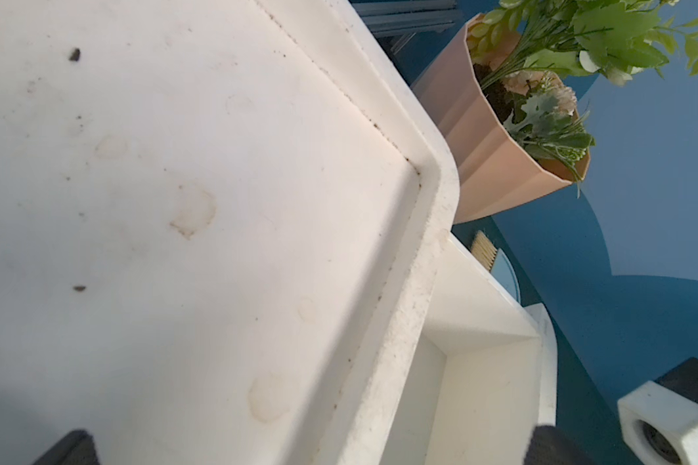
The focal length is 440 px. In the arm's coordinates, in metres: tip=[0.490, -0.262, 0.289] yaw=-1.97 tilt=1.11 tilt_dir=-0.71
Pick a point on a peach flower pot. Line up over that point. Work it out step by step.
Peach flower pot: pixel (507, 180)
Going straight down, the gripper lands at: (244, 444)
Gap right in the image ≈ 0.298 m
Gap up in the image ≈ 0.221 m
Image right, in the arm's axes = (cos(yaw), sin(yaw)) = (cos(-1.97), sin(-1.97)) = (-0.389, -0.921)
Image up, in the arm's axes = (-sin(yaw), cos(yaw)) = (0.921, -0.389)
Move = gap right * image right + gap up * image up = 0.298 * (-0.389, -0.921) + 0.221 * (0.921, -0.389) = (0.088, -0.360) m
Target = tip + move = (0.490, -0.262) + (0.088, -0.360) = (0.578, -0.622) m
Length of the move = sqrt(0.088^2 + (-0.360)^2) = 0.371 m
Lined up before the move (within 0.02 m)? 0.371 >= 0.02, so no
